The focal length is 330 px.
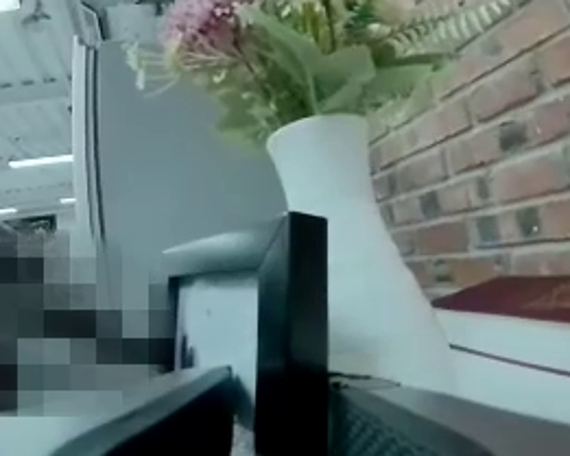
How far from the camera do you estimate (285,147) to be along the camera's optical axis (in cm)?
16.9

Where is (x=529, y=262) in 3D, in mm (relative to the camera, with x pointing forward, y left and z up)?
(383, -326, -51)

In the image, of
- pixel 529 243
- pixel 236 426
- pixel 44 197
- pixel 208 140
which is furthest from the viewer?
pixel 44 197

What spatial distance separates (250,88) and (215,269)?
92 millimetres

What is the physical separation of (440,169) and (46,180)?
475.4 centimetres

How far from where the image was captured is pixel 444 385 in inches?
5.63

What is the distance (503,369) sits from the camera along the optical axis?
0.260 metres

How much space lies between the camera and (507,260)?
1.359 ft

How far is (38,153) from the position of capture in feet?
11.835

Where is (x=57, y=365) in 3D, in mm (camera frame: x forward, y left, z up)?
(128, 104, -65)

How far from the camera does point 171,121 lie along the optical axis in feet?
2.644

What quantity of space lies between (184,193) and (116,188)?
16.7 cm

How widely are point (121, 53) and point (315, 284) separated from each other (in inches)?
37.30

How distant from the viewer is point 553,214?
1.129 ft

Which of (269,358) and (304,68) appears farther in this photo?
(304,68)

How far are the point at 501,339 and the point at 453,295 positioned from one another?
0.118m

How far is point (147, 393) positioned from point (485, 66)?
0.519m

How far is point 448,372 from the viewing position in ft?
0.491

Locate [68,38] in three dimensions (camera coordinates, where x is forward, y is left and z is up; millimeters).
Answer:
(2255, 1881, 1633)

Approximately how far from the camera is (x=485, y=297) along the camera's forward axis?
340 millimetres

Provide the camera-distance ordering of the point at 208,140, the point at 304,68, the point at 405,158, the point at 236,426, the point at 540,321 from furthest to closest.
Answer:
the point at 208,140
the point at 405,158
the point at 540,321
the point at 304,68
the point at 236,426

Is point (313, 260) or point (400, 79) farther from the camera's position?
point (400, 79)

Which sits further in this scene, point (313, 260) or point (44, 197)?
point (44, 197)
